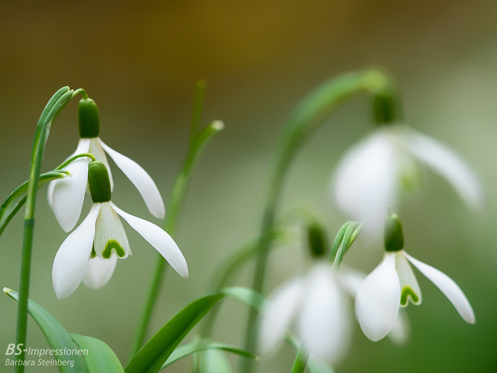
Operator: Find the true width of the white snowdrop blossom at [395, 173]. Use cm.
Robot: 2.9 centimeters
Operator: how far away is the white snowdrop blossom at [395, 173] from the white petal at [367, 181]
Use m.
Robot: 0.007 meters
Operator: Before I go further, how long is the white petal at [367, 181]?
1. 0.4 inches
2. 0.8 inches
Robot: 2
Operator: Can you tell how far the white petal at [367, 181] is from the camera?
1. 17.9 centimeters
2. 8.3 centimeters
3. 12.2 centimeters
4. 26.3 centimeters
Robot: 3
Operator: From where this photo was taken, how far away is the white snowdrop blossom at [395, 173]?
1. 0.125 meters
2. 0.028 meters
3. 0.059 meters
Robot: 1
